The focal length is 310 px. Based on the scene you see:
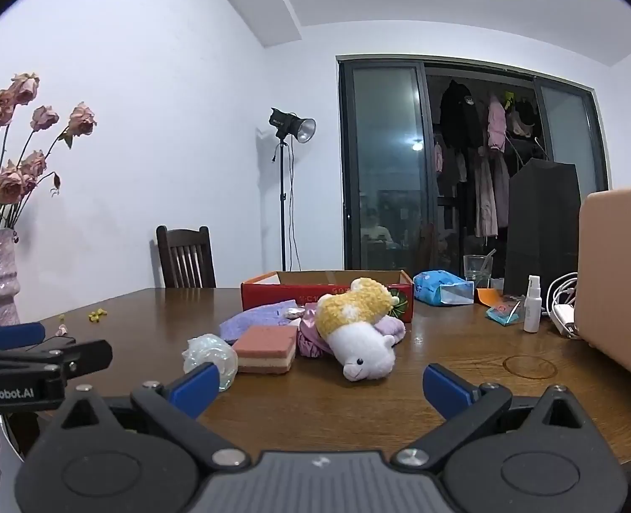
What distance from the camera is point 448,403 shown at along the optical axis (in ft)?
0.329

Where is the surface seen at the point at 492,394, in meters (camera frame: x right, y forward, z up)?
(0.053, 0.076, -0.040)

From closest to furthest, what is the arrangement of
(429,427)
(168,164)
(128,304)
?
(429,427) → (128,304) → (168,164)

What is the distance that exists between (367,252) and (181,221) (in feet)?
4.515

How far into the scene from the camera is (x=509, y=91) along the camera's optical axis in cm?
226.3

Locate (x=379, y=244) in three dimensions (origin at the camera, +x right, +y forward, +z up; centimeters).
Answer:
(46.0, 224.5, 9.2)

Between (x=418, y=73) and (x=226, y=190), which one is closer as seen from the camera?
(x=226, y=190)

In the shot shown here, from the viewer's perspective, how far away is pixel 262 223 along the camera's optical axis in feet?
7.265

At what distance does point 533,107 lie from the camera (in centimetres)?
223.7

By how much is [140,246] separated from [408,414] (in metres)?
1.082

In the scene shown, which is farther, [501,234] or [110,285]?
[501,234]

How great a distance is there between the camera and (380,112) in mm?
2134

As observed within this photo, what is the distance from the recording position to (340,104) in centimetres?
210.2

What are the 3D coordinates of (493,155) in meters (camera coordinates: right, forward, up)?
(1.756, 2.665, 1.067)

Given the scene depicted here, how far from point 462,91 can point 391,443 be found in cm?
302.7

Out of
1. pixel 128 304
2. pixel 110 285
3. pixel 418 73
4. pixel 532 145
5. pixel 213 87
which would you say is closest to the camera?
pixel 128 304

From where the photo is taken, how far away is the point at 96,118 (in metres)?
0.755

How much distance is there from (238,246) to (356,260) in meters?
0.838

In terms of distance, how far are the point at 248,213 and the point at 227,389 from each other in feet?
5.931

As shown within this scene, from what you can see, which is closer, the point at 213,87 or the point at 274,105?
the point at 213,87

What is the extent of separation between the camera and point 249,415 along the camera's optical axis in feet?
0.822

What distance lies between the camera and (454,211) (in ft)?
11.312

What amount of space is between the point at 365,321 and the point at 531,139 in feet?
11.065
